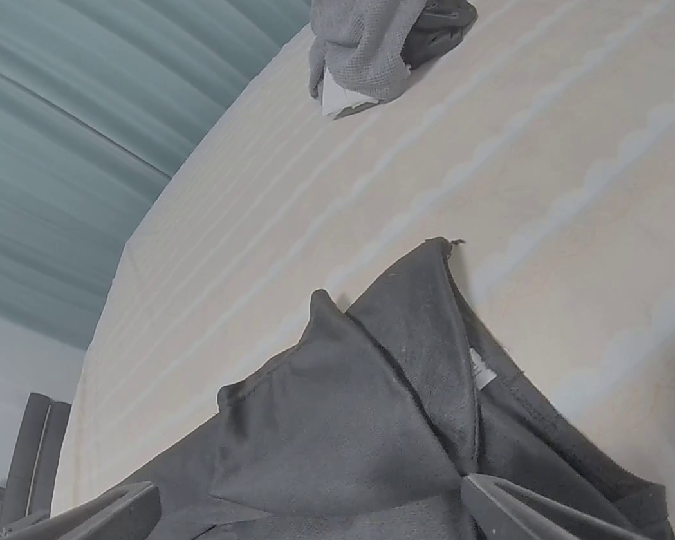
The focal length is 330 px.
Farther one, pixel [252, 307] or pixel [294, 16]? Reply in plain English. Pixel [294, 16], it's more distant.
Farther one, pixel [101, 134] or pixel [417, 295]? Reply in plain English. Pixel [101, 134], it's more distant.
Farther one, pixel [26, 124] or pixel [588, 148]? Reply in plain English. Pixel [26, 124], it's more distant.
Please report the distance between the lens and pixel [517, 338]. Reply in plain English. Somewhere near 150 millimeters.
